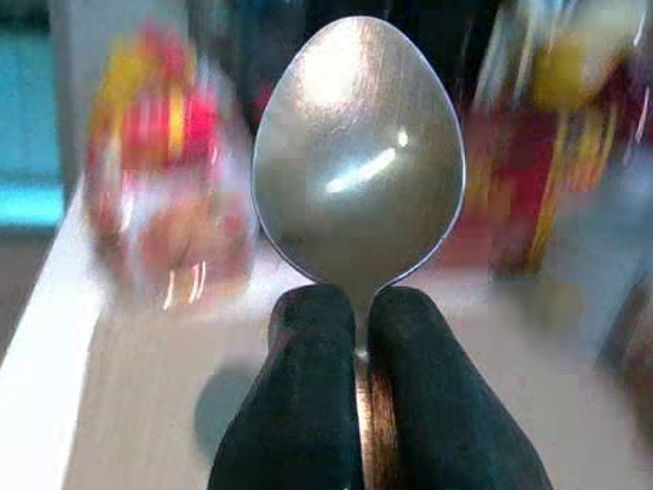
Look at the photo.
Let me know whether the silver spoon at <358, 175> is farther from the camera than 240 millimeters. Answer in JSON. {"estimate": false}
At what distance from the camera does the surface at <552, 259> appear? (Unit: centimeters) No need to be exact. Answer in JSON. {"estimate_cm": 35}
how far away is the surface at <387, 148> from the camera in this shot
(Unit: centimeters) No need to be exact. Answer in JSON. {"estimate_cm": 12}
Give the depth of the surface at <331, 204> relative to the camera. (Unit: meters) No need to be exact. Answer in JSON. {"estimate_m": 0.12}
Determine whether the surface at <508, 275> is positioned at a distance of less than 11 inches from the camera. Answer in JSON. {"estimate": false}
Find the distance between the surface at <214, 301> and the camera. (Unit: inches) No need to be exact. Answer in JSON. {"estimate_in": 14}
